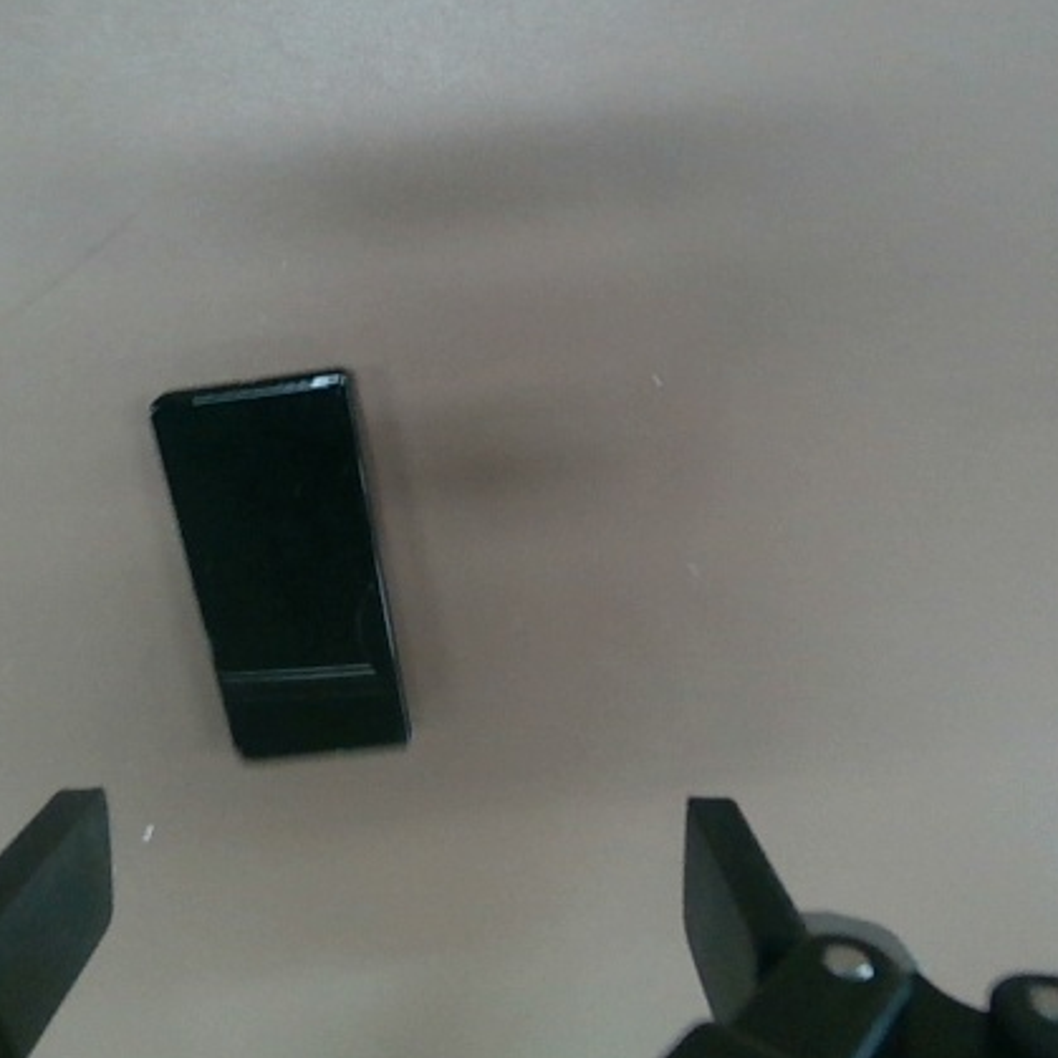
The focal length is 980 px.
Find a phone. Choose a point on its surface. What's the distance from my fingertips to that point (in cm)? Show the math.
Where the fingertips would meet: at (406, 819), depth: about 16.4 cm
Phone: at (258, 458), depth: about 34.9 cm
Ahead = object depth - fingertip depth = 34.9 - 16.4 = 18.5 cm
Right of the fingertips: about -6.5 cm
Down from the fingertips: about -6.2 cm
Total distance = sqrt(ahead^2 + right^2 + down^2) = sqrt(18.5^2 + (-6.5)^2 + (-6.2)^2) = 20.6 cm
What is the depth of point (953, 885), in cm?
45.3
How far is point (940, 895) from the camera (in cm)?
45.5
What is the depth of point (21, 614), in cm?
37.6
